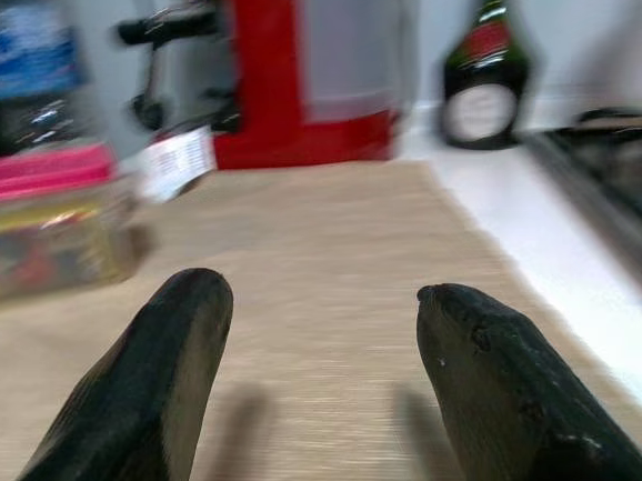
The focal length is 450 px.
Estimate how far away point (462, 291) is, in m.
0.088
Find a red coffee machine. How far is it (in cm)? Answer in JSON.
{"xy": [312, 100], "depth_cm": 41.6}
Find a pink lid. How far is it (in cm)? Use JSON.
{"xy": [38, 173], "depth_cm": 22.4}
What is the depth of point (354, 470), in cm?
12.4
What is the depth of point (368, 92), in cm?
42.3
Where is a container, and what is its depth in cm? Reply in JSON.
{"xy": [28, 223], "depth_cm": 22.4}
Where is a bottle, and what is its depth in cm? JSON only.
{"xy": [488, 68], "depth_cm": 45.5}
